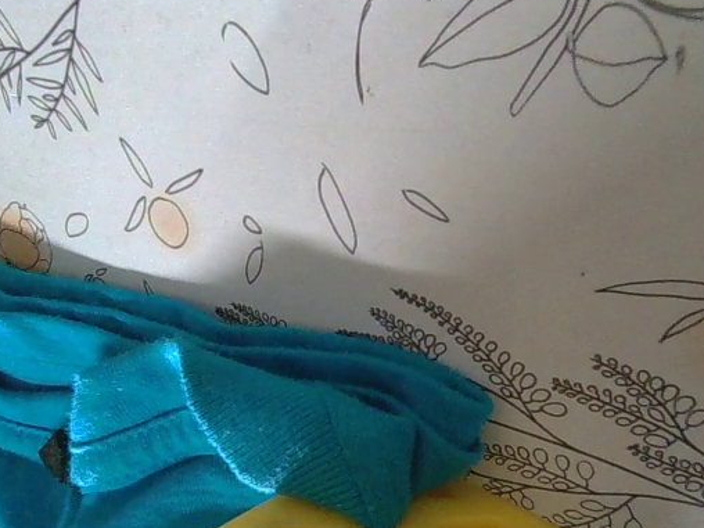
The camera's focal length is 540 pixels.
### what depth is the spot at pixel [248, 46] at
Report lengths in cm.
~7.6 cm.

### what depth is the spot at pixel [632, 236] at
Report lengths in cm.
~6.1 cm.

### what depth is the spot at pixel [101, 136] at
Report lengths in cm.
~9.7 cm.

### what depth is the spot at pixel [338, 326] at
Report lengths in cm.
~8.7 cm.

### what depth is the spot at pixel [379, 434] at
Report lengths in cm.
~7.4 cm.

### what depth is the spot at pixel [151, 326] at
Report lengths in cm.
~9.9 cm.

